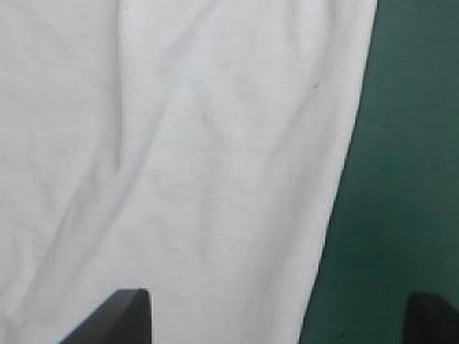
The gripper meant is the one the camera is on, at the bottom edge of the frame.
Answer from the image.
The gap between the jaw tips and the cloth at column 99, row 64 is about 22.0 centimeters.
